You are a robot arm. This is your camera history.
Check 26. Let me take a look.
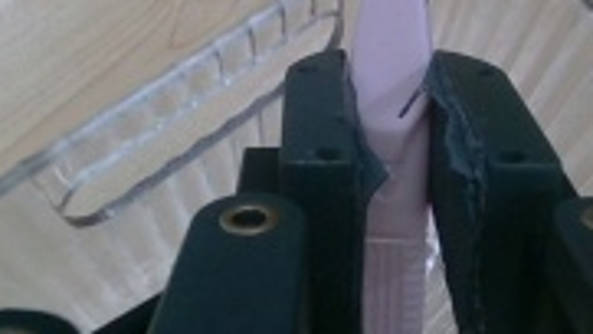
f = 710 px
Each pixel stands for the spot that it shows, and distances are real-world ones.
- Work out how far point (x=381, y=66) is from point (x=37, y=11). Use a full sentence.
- The real-world distance between point (x=381, y=66) and point (x=37, y=11) is approximately 0.18 m.
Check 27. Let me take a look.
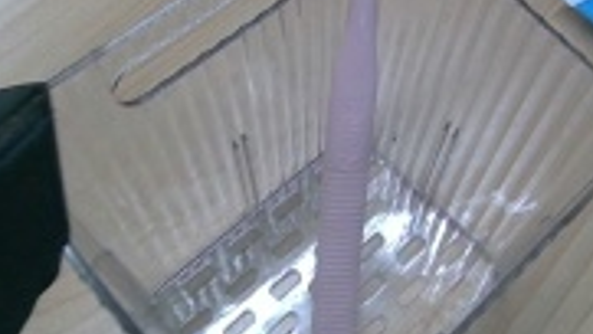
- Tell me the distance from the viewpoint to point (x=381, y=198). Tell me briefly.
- The depth at point (x=381, y=198) is 0.26 m.
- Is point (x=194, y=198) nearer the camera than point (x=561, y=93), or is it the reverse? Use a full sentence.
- Between point (x=194, y=198) and point (x=561, y=93), the one more in the foreground is point (x=561, y=93).
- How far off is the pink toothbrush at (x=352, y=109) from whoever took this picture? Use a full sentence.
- From the viewpoint of this photo, the pink toothbrush at (x=352, y=109) is 0.18 m away.
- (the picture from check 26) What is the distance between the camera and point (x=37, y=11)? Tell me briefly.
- The depth of point (x=37, y=11) is 0.24 m.
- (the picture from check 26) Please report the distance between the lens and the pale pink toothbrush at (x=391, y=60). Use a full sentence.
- The pale pink toothbrush at (x=391, y=60) lies at roughly 0.10 m from the camera.
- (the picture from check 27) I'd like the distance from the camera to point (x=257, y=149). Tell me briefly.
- The camera sees point (x=257, y=149) at a depth of 0.22 m.
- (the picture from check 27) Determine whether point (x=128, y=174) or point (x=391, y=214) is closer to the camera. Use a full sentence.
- Between point (x=128, y=174) and point (x=391, y=214), the one more in the foreground is point (x=128, y=174).
